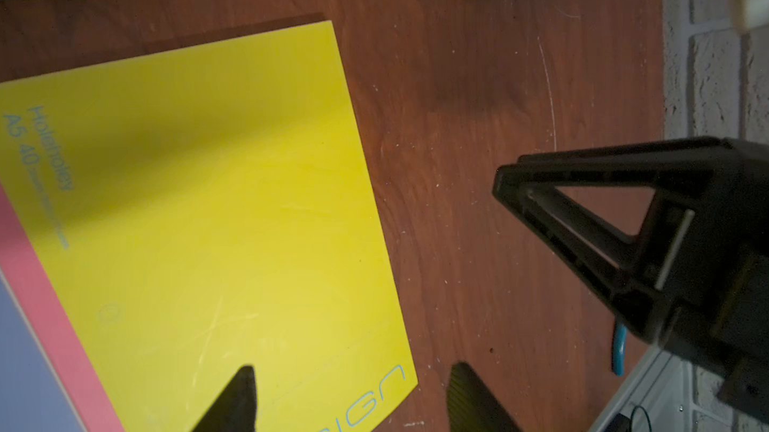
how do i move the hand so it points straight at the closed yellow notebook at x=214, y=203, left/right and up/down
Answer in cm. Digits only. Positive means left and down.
6.3, -0.5
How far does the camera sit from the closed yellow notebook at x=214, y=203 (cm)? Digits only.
15.7
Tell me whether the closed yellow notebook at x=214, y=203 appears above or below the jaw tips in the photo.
above
